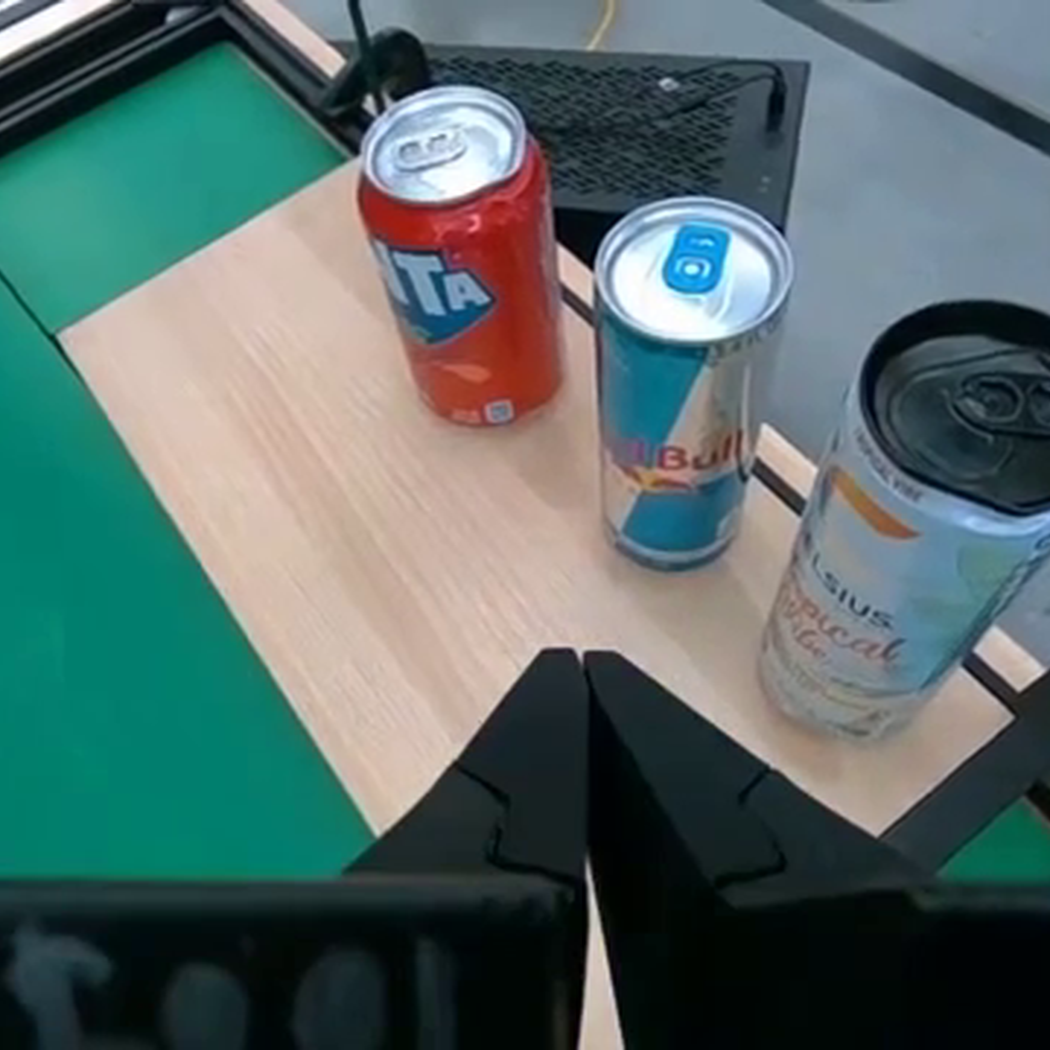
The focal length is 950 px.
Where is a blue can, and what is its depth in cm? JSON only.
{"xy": [692, 366], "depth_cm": 25.0}
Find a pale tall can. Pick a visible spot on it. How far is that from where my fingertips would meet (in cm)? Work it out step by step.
Where the fingertips would meet: pixel (581, 692), depth ≈ 10.9 cm
Pale tall can: pixel (934, 514), depth ≈ 19.3 cm
Ahead = object depth − fingertip depth = 19.3 − 10.9 = 8.4 cm
Right of the fingertips ≈ 8.1 cm
Down from the fingertips ≈ -2.2 cm
Straight-line distance = √(ahead² + right² + down²) = √(8.4² + 8.1² + (-2.2)²) = 11.9 cm
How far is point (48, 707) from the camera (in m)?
0.410
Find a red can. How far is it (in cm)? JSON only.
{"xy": [465, 249], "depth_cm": 30.9}
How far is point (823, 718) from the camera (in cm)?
31.3
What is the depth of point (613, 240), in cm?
26.1
